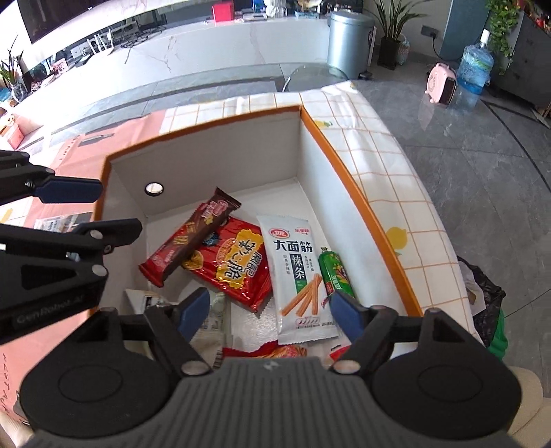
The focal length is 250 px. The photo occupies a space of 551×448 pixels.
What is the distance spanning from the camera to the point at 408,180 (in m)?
0.338

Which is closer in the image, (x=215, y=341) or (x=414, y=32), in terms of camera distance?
(x=215, y=341)

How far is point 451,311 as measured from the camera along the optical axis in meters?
0.239

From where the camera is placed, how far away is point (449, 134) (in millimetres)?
1036

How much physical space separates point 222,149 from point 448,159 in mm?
1125

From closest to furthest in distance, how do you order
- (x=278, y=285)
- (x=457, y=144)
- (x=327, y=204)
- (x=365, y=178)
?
(x=278, y=285), (x=327, y=204), (x=365, y=178), (x=457, y=144)

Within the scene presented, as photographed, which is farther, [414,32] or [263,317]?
[414,32]

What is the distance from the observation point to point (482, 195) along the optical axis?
84.0cm

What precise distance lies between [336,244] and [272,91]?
1.196 metres

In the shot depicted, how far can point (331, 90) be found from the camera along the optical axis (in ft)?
1.508

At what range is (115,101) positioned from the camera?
1.289 meters

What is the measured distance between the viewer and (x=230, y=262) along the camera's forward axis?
252 mm

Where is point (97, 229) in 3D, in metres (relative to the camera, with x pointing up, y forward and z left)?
(0.002, 0.130, 0.105)

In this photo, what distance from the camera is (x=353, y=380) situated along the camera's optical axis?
0.050 metres

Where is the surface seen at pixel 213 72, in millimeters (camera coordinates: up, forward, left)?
(986, 1344, 360)

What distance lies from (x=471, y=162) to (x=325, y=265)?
3.918ft

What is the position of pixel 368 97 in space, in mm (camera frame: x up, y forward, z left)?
(717, 1171, -513)

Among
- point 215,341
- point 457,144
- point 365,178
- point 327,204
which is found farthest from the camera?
point 457,144

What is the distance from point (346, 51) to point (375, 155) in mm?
1198

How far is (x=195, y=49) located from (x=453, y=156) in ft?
4.984

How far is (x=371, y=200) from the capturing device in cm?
31.7

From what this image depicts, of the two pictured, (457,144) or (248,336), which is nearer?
(248,336)

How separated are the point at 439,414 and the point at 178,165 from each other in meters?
0.281
